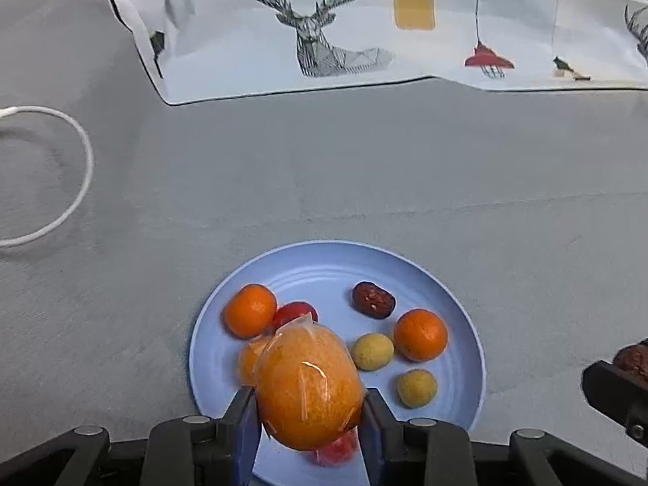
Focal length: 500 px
- Is the orange located at (250, 311) less wide than 2 cm? True or false?
= False.
- Measured from the red fruit located at (343, 455), is the orange located at (250, 311) up or down in the camera frame?
= up
- is the blue plate located at (317, 271) down or up from the red fruit located at (343, 455) in the photo? one word answer
= up
